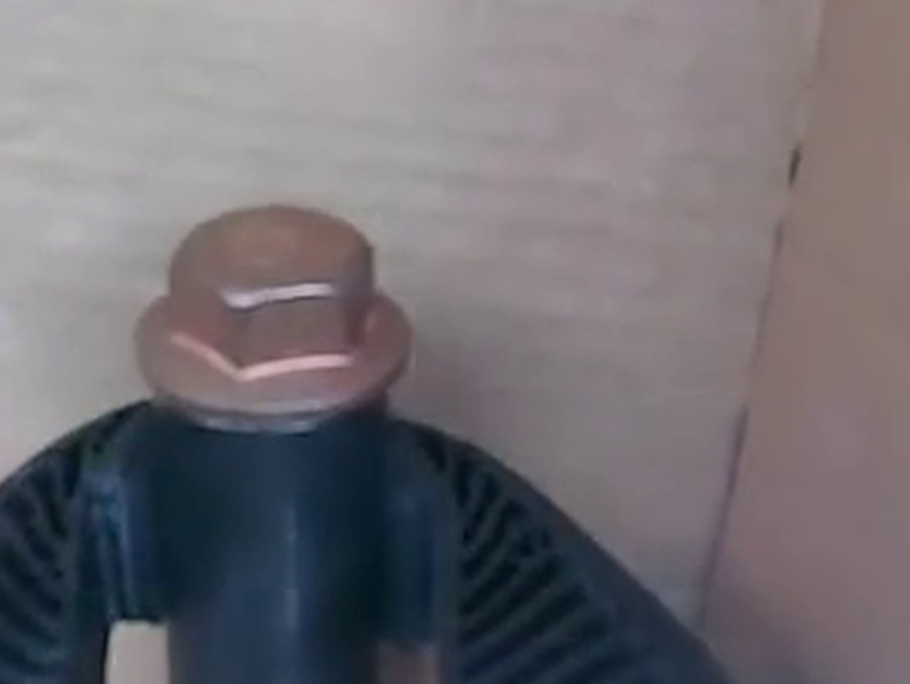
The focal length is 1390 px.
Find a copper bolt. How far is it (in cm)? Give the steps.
Position in the image: (270, 325)
Endpoints: (145, 311), (401, 311)
Apparent size = 401 - 145 = 256 px
Actual size ≈ 2.0 cm
Depth = focal length * actual size / apparent size = 1390 * 2.0 / 256 = 10.9 cm
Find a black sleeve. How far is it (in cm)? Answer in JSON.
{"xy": [270, 612], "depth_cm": 11.0}
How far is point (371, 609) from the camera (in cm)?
11.5
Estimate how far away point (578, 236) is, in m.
0.131
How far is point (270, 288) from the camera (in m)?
0.104
